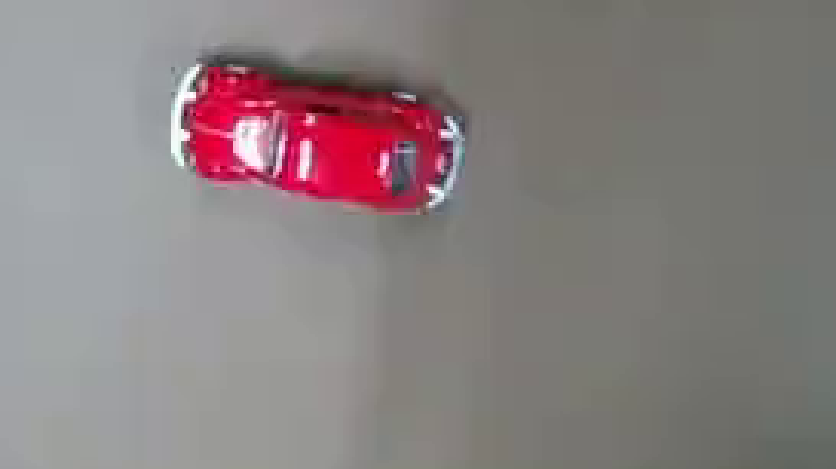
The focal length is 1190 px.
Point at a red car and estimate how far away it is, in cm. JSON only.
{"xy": [362, 148], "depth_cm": 46.5}
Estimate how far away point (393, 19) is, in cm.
47.7
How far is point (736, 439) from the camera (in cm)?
52.3
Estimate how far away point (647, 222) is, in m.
0.496
